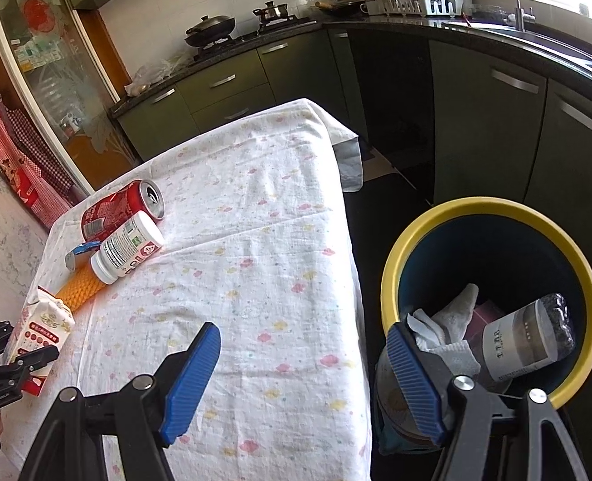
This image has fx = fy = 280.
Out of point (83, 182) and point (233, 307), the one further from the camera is point (83, 182).
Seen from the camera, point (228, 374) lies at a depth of 0.17 meters.
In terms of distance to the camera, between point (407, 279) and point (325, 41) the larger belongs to point (325, 41).
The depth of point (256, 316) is 0.19 meters.
